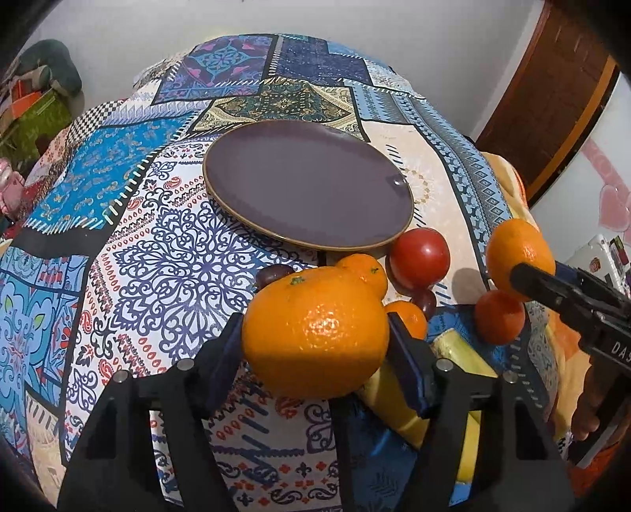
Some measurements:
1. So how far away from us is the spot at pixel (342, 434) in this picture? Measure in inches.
3.9
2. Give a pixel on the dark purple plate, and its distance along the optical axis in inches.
(308, 185), 8.3 inches
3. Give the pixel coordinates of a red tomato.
(420, 258)
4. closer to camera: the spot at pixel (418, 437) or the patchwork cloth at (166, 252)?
spot at pixel (418, 437)
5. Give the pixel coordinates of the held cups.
no held cups in view
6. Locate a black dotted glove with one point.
not in the image
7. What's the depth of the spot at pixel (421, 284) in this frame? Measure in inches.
6.3
